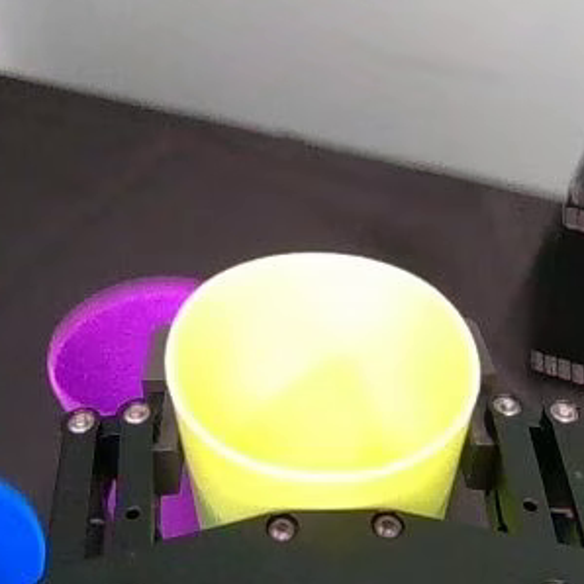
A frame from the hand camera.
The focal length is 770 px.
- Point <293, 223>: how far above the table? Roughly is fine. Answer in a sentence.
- It's 0 cm up.
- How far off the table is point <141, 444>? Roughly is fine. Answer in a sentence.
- Its height is 13 cm.
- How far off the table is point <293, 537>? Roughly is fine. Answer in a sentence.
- It's 15 cm up.
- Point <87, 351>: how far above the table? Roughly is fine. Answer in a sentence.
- It's 7 cm up.
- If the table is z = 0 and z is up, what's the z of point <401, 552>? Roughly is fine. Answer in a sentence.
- It's 15 cm up.
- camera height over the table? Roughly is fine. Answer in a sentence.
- The camera is at 25 cm.
